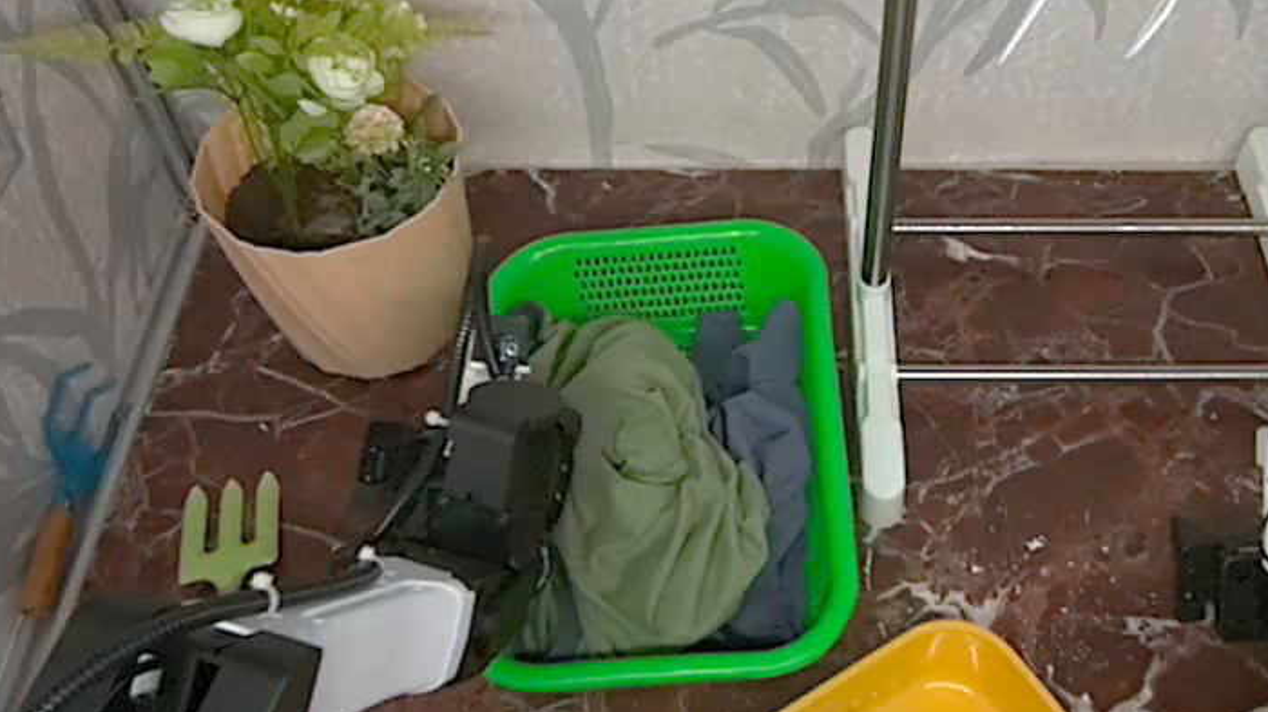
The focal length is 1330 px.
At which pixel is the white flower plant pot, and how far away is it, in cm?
(325, 133), 96.8 cm
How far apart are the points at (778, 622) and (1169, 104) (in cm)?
62.1
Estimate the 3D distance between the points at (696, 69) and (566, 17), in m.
0.12
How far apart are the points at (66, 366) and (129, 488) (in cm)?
12.9
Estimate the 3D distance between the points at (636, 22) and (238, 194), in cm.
35.7
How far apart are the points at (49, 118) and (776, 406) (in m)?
0.63
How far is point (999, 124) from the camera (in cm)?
123.7
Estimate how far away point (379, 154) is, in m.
1.01
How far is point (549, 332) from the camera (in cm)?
101.7
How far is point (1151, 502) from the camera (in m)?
1.02
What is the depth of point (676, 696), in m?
0.91
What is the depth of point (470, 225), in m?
1.06
